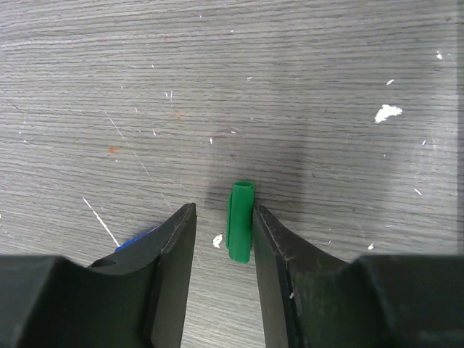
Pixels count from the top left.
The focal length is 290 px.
Q: In which direction and by how much should the end effector translate sideways to align with the green cap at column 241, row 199? In inches, please.
A: right by 0.3 inches
